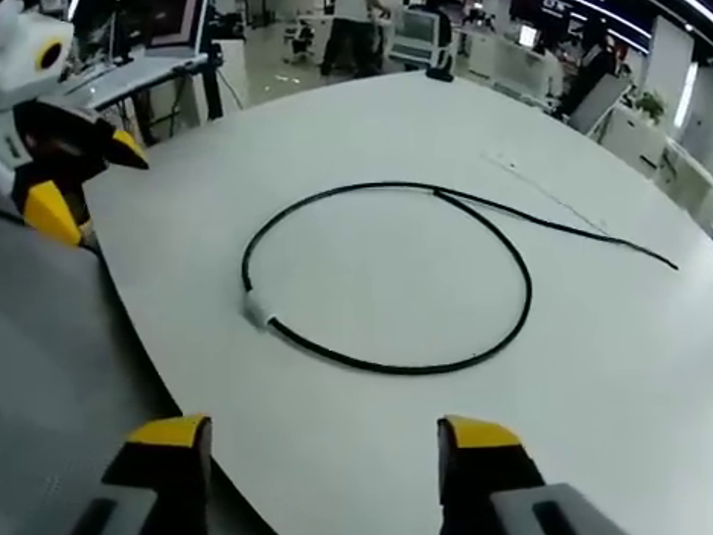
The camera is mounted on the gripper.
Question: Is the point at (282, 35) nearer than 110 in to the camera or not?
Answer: no

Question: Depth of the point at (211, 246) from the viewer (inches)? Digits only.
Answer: 12.7

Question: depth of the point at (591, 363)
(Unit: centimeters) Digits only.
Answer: 25.5

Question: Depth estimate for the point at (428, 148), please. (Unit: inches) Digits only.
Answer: 20.2

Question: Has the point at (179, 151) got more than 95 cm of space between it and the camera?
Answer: no

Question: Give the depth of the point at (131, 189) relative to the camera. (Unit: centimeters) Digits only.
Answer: 39.3

